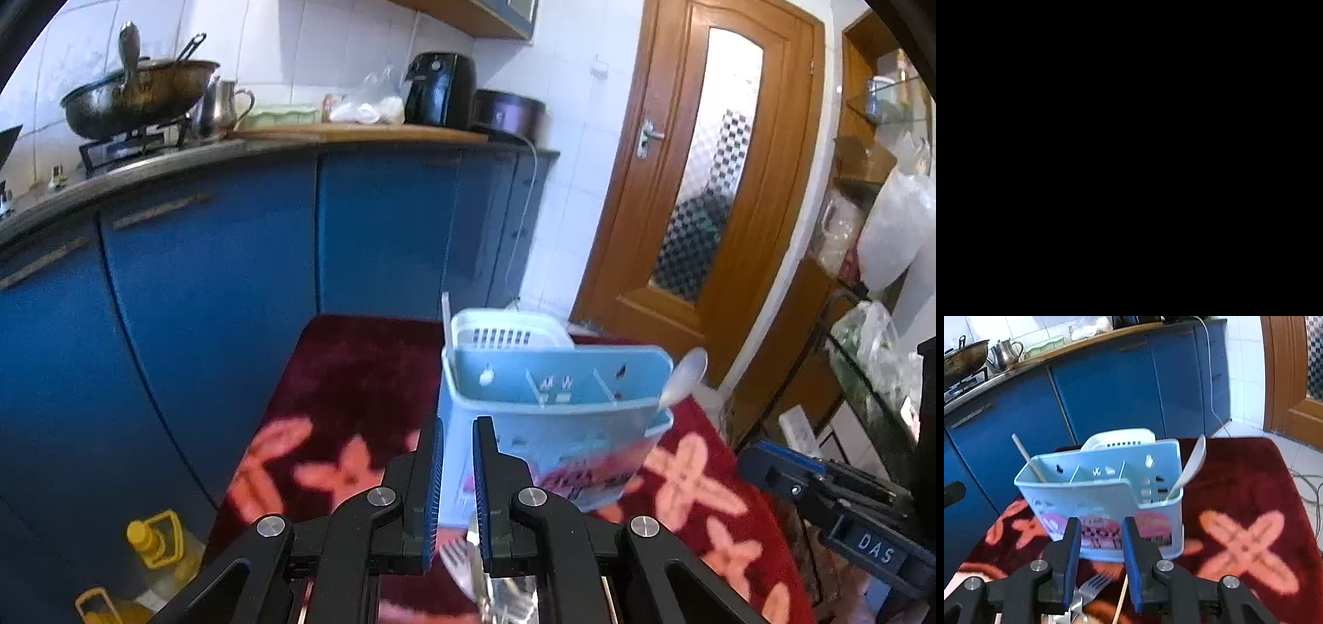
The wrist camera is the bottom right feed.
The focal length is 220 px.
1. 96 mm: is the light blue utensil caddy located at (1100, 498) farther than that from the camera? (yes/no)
yes
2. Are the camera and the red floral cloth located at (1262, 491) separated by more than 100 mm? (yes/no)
yes
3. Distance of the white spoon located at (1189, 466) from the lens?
Depth: 230 mm.
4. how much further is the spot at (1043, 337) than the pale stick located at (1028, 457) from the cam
Something like 711 mm.
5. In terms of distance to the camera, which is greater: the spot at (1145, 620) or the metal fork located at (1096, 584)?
Farther: the metal fork located at (1096, 584)
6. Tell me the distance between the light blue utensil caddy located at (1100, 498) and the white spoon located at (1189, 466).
It comes to 99 mm.
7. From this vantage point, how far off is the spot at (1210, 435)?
Approximately 1477 mm.
